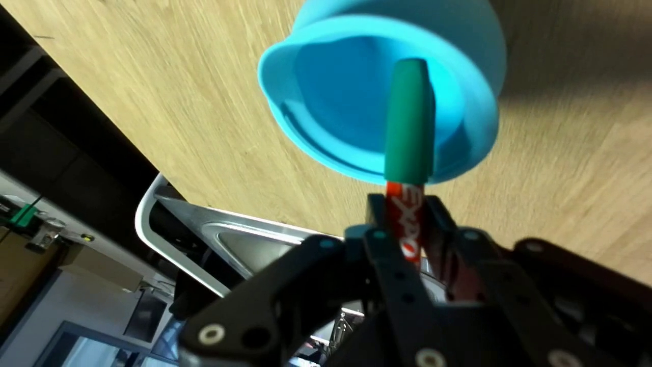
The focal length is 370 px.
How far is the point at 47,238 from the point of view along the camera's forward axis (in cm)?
232.7

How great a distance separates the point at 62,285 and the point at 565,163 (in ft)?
11.108

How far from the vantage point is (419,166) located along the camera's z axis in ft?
0.496

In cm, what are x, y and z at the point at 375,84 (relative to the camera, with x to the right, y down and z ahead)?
(2.5, -5.3, 20.0)

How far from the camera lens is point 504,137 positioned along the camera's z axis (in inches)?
9.78

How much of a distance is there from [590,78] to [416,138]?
0.117 meters

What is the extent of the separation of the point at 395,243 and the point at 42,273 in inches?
127.12

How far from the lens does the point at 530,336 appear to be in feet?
0.245

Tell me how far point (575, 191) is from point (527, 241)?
7.35 inches

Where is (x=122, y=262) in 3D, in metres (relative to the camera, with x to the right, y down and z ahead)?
(-1.546, 0.587, 2.800)

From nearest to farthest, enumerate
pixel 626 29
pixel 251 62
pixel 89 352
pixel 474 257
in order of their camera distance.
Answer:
pixel 474 257
pixel 626 29
pixel 251 62
pixel 89 352

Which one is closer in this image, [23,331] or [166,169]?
[166,169]

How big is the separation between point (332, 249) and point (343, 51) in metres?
0.110

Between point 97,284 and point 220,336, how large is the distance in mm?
3519

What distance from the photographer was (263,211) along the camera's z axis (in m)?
0.496

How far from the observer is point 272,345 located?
85 millimetres

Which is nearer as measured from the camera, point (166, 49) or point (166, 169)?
point (166, 49)

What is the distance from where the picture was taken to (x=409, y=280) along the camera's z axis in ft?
0.314

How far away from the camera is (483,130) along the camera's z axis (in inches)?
5.50

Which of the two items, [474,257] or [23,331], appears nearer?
[474,257]

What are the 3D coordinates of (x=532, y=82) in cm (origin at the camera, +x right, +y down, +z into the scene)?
(11.3, -5.7, 20.8)

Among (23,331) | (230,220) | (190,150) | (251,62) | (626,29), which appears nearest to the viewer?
(626,29)

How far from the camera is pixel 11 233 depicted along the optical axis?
7.746 ft
